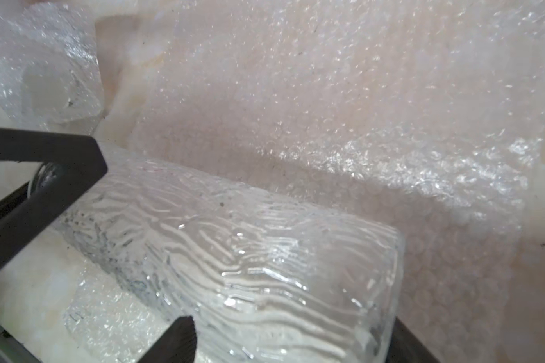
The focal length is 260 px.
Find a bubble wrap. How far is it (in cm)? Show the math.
Position in the image: (348, 83)
Endpoints: (149, 99), (527, 179)
Size in pixels = √((527 − 149)² + (179 − 99)²) = 386 px
True size ≈ 30.8 cm
Distance = focal length × true size / size in pixels = 260 × 30.8 / 386 = 20.7 cm
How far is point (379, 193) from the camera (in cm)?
17.1
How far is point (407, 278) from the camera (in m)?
0.155
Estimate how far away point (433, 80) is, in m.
0.176
